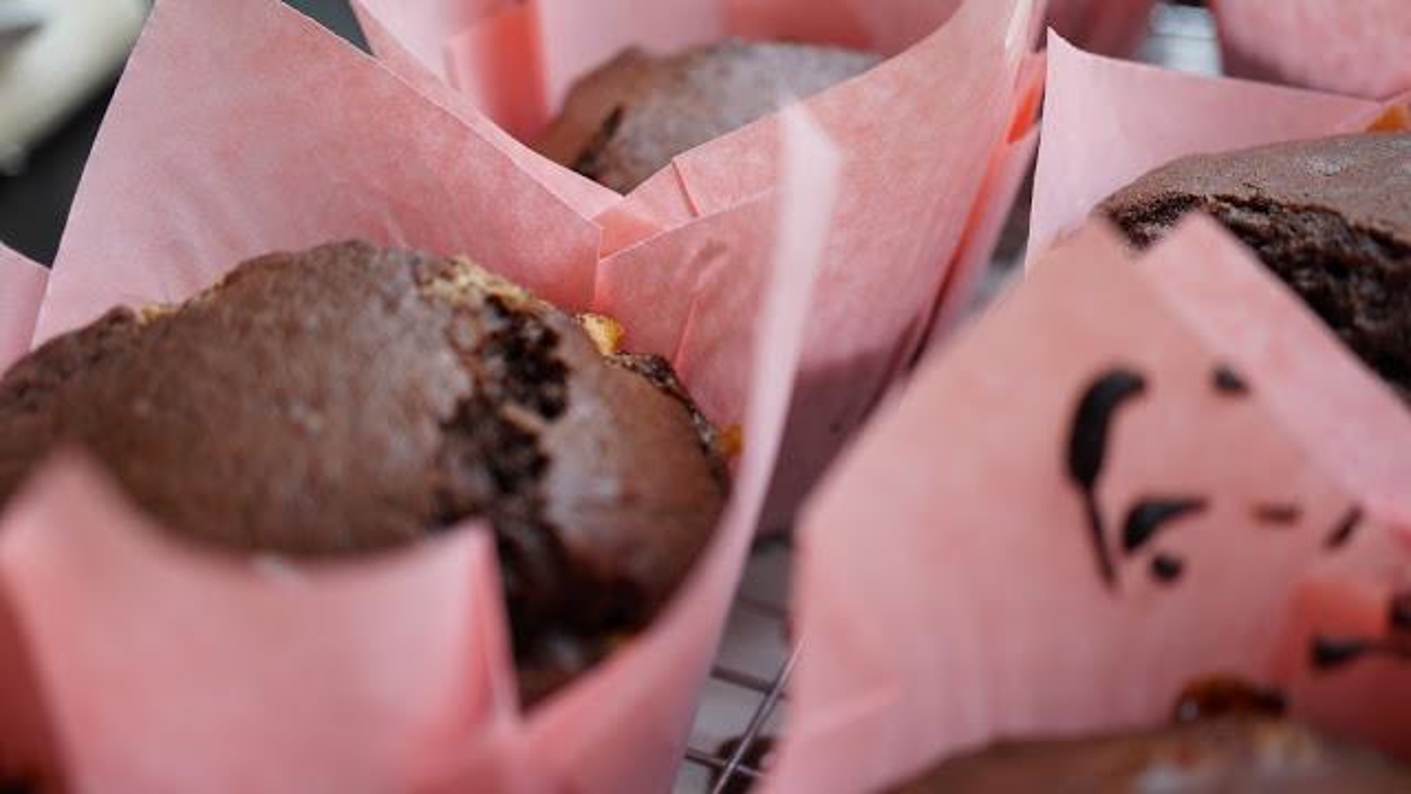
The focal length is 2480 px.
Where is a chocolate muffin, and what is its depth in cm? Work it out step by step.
Pixel: (682, 102)
Opposite edges: (536, 146), (876, 58)
Size in the image = √((876 - 536)² + (146 - 58)²) = 351 px
Physical size ≈ 5.0 cm
Depth = focal length × physical size / size in the image = 2480 × 5.0 / 351 = 35.3 cm
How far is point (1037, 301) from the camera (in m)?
0.234
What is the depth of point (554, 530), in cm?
25.1
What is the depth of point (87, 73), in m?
0.448
